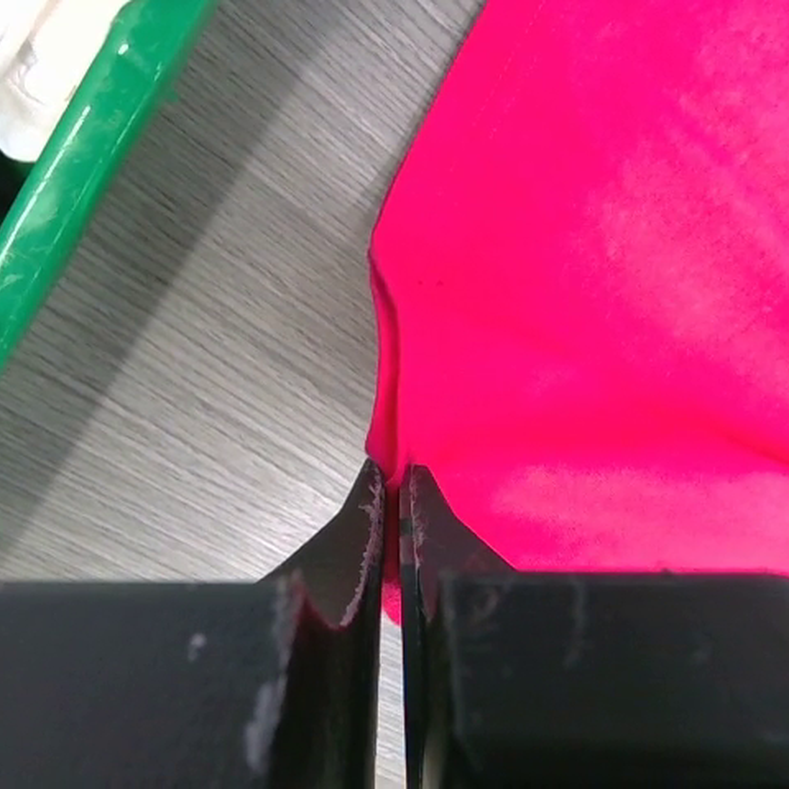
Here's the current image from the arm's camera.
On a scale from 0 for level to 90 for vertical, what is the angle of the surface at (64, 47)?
11 degrees
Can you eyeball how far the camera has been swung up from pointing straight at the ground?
21 degrees
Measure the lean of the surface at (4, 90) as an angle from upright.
56 degrees
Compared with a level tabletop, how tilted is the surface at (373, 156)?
0 degrees
